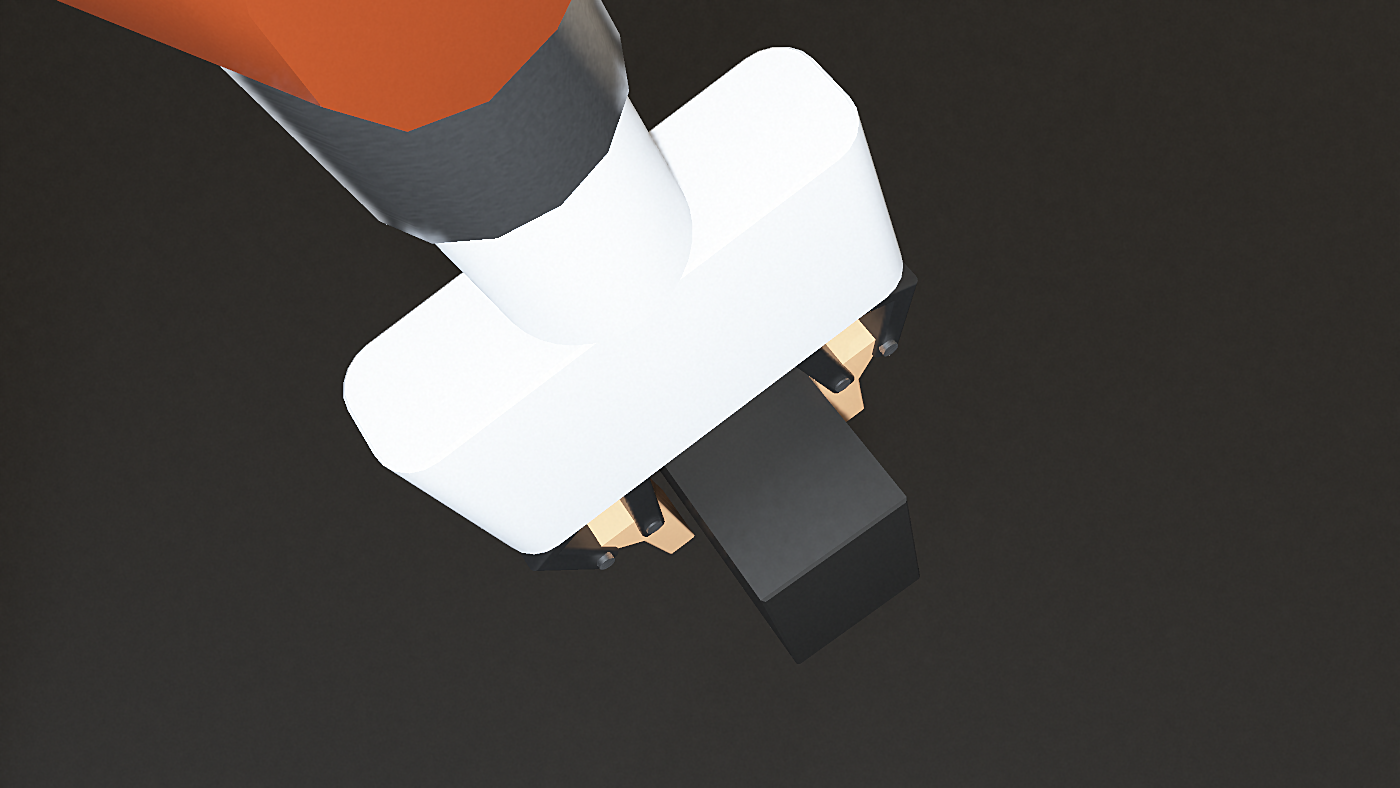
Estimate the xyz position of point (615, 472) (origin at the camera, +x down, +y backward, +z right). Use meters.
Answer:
(0.017, -0.295, -0.019)

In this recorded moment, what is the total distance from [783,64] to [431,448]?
10.0 cm

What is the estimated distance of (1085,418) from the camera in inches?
40.63

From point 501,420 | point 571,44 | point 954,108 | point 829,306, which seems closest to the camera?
point 571,44

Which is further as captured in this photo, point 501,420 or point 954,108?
point 954,108

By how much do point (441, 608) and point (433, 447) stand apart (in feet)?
1.721

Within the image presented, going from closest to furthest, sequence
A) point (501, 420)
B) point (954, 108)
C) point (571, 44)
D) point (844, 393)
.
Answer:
point (571, 44) < point (501, 420) < point (844, 393) < point (954, 108)

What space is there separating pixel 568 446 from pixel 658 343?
0.030 metres

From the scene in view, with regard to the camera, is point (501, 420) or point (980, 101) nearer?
point (501, 420)

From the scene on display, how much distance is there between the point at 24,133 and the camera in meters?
1.195

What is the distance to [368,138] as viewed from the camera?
0.176 meters

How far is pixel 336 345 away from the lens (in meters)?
0.971

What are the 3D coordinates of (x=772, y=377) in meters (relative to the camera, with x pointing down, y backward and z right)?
(-0.004, -0.303, 0.016)

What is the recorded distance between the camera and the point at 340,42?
133 mm

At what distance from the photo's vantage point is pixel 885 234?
0.286 m

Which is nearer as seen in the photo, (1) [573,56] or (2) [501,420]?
(1) [573,56]

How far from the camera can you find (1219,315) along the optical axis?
4.007 ft

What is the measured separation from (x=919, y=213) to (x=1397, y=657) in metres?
0.634

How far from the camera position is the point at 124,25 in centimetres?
14.5

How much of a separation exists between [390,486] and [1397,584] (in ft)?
2.206

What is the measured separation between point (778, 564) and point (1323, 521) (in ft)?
2.503

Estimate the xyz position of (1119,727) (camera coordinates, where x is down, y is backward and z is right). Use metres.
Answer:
(0.187, -0.750, 0.235)

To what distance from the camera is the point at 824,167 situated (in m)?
0.251
